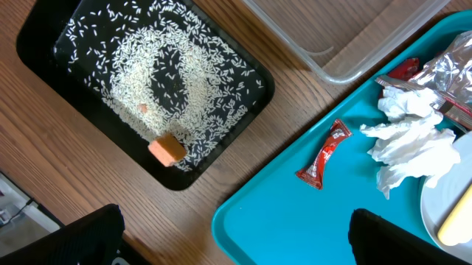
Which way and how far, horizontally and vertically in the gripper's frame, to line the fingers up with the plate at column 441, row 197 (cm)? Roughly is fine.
right 25 centimeters, then down 13 centimeters
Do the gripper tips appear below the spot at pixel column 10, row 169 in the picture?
yes
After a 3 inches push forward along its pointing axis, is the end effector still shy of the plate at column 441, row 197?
yes
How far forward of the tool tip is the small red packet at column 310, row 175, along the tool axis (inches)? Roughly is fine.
7 inches
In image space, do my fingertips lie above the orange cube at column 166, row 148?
no
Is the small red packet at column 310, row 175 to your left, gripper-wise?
no
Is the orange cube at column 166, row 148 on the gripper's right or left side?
left
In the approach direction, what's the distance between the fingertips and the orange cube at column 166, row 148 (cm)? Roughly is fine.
18 centimeters
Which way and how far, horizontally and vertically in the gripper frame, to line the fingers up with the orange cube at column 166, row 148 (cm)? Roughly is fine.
left 8 centimeters, then down 7 centimeters
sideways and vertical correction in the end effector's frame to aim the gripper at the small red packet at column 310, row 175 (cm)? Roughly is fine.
right 9 centimeters, then down 10 centimeters
